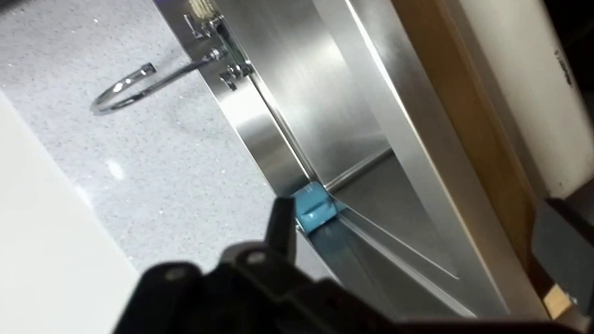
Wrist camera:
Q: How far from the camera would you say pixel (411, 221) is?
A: About 78.8 centimeters.
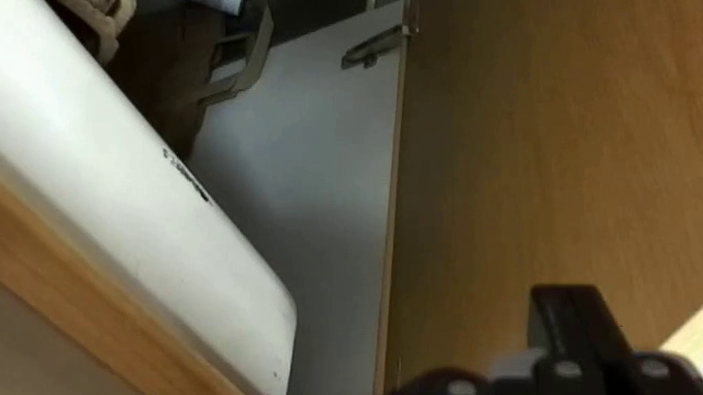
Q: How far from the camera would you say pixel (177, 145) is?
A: About 89.8 centimeters.
